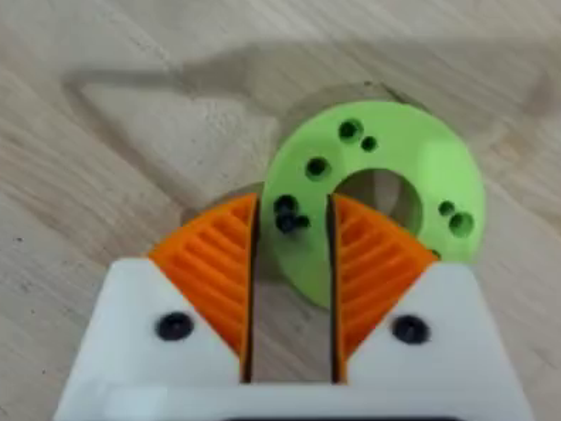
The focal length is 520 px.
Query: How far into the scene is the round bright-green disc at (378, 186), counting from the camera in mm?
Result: 221
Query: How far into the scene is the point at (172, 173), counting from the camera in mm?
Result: 220
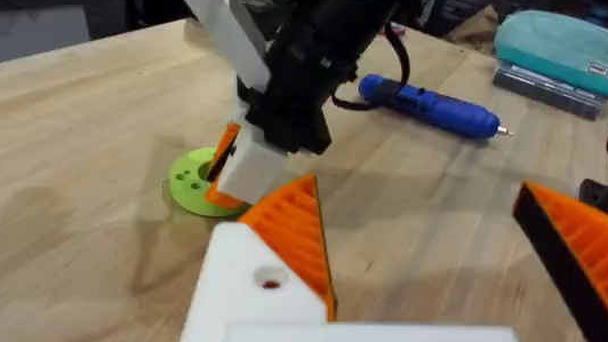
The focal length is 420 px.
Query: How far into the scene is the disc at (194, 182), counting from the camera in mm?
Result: 391
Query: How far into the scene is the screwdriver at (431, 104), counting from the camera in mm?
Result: 577
